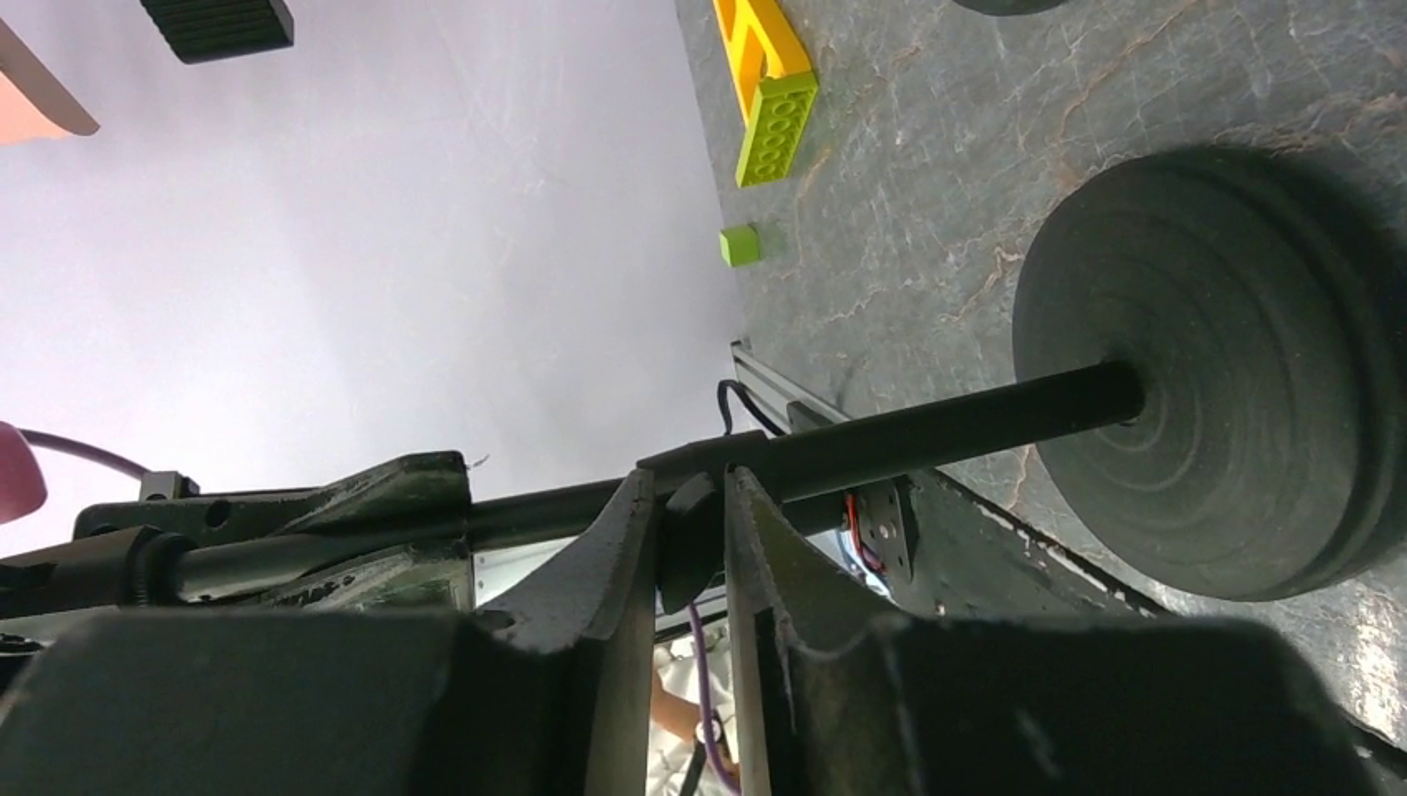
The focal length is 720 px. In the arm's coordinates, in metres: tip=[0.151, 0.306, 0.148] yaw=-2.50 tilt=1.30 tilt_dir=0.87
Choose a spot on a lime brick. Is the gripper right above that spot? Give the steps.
Lime brick: pixel (777, 125)
Spot straight below the gripper: (692, 480)
Offset right in the picture ≈ -0.248 m (as if seen from straight overhead; perspective puts the point's pixel right of the landing spot)
Offset up in the picture ≈ -0.154 m (as if seen from straight overhead; perspective puts the point's pixel above the landing spot)
Picture right, in the arm's axes = (cos(yaw), sin(yaw)) = (cos(-2.50), sin(-2.50)) = (-0.801, -0.598)
Picture up, in the arm's axes = (-sin(yaw), cos(yaw)) = (0.598, -0.801)
Move = offset right × picture right + offset up × picture up = -0.248 × (-0.801, -0.598) + (-0.154) × (0.598, -0.801) = (0.107, 0.272) m
Target = tip + move = (0.151, 0.306) + (0.107, 0.272) = (0.258, 0.578) m
Length of the move = √(0.107² + 0.272²) = 0.292 m
Lined up (within 0.02 m)? 0.292 ≥ 0.02, so no
